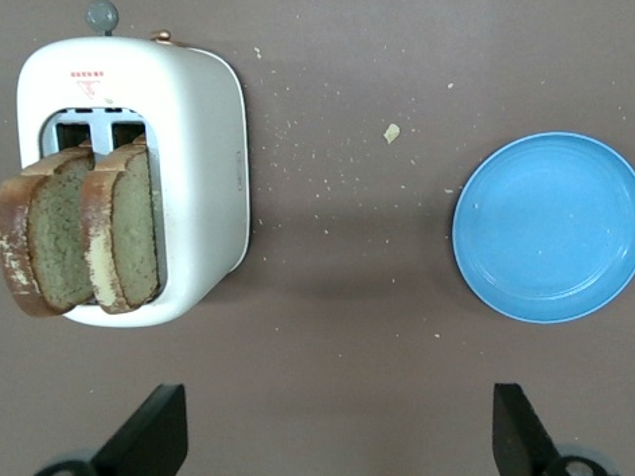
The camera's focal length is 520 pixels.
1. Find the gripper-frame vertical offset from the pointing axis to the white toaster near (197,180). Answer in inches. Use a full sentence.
The up/down move of the end effector in its own frame that lines it up with the white toaster near (197,180) is 2.2 in up.
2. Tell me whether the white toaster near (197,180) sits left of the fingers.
yes
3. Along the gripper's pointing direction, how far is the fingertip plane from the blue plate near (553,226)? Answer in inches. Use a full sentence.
In the gripper's forward direction, the gap from the tips to the blue plate near (553,226) measures 14.9 in.
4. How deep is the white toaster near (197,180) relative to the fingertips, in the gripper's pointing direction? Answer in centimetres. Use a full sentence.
The approach depth from the fingertips to the white toaster near (197,180) is about 23.6 cm.
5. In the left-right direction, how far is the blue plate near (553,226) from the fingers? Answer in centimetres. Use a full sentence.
Measured left/right from the fingertips, the blue plate near (553,226) sits 19.5 cm right.
